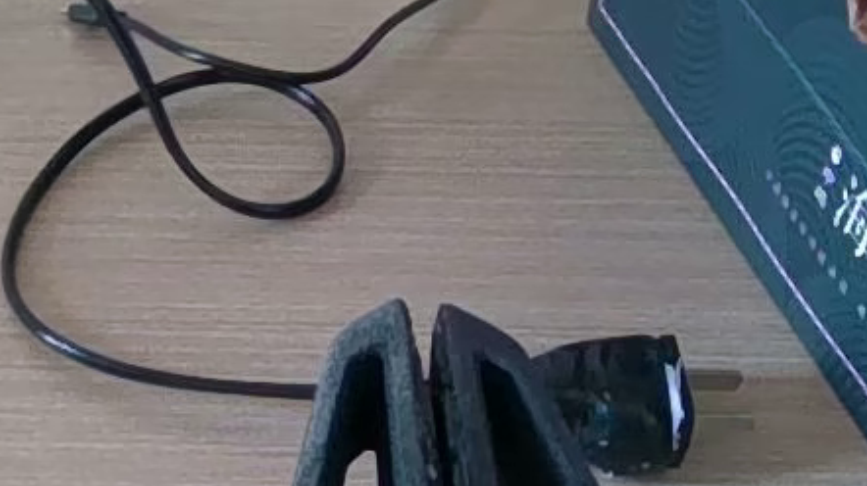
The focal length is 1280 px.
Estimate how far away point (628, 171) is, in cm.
36.0
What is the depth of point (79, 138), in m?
0.363
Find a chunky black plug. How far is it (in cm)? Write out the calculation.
Location: (628, 402)
Edge pixels: (604, 337), (639, 478)
Apparent size = sqrt((639 - 604)^2 + (478 - 337)^2) = 145 px
Real size ≈ 3.2 cm
Distance from the camera = focal length * real size / apparent size = 1280 * 3.2 / 145 = 28.2 cm
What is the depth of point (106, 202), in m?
0.351
